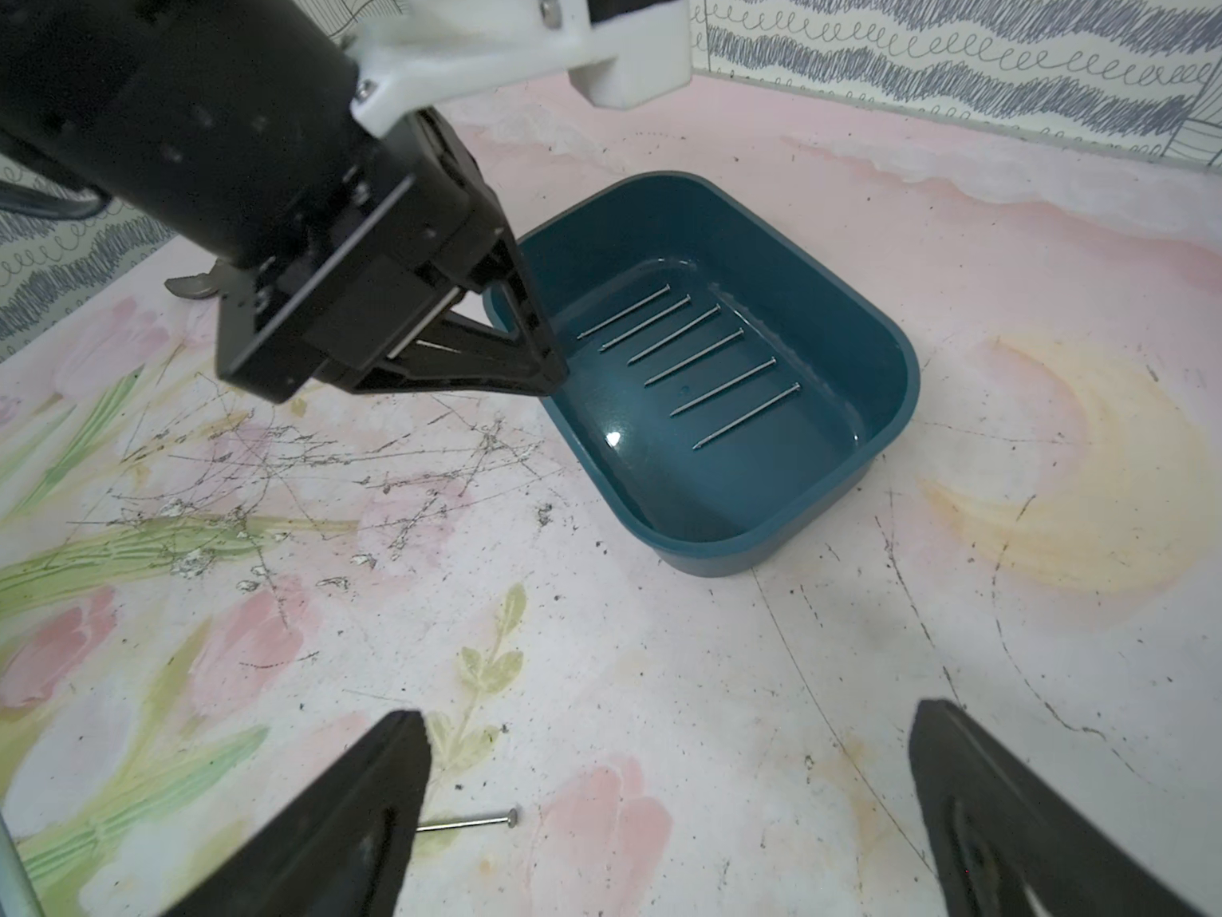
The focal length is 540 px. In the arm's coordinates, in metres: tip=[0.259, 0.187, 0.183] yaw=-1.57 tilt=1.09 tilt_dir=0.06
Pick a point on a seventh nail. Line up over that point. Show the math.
Seventh nail: at (469, 823)
Where the gripper would land: (713, 799)
Error right in the picture ~ -0.110 m
Error up in the picture ~ -0.009 m
Picture right, in the arm's axes = (cos(yaw), sin(yaw)) = (cos(-1.57), sin(-1.57)) = (0.001, -1.000)
Picture up, in the arm's axes = (-sin(yaw), cos(yaw)) = (1.000, 0.001)
Move = error right * picture right + error up * picture up = -0.110 * (0.001, -1.000) + (-0.009) * (1.000, 0.001) = (-0.009, 0.110) m
Goal = tip + move = (0.259, 0.187) + (-0.009, 0.110) = (0.250, 0.297) m
Distance to move = sqrt((-0.009)**2 + 0.110**2) = 0.110 m
Lined up before the move (within 0.02 m)? 0.110 >= 0.02, so no
